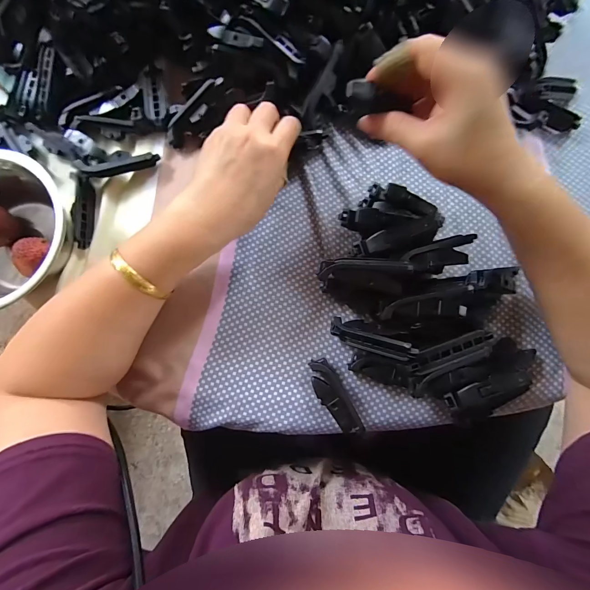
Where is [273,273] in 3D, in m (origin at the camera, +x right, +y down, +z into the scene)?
(-0.020, -0.020, 0.299)

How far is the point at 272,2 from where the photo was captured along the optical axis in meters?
0.275

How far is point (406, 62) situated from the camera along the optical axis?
0.683 ft

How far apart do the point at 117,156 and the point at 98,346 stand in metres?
0.182

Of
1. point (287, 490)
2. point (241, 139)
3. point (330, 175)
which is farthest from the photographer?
point (330, 175)

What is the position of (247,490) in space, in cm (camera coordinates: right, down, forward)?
(-4.0, 16.8, 27.5)

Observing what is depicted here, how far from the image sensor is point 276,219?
309 millimetres

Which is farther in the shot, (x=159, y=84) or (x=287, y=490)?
(x=159, y=84)

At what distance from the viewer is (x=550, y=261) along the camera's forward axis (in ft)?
0.757

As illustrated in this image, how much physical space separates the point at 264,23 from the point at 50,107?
219mm

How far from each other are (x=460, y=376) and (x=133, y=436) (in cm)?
109.9

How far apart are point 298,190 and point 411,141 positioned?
0.123m

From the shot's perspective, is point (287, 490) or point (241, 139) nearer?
point (241, 139)

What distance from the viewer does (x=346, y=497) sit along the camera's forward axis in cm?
28.9

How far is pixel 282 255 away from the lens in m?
0.303

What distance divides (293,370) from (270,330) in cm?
4.1

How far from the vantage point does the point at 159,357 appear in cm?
28.8

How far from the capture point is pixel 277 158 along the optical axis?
0.246 metres

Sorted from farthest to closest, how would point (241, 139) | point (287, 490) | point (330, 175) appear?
point (330, 175)
point (287, 490)
point (241, 139)

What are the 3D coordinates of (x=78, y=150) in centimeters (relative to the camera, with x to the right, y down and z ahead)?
(-20.9, -14.0, 31.0)

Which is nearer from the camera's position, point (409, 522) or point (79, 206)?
point (409, 522)

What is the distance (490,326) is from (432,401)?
0.086m

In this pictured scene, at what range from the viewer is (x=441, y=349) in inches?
9.84
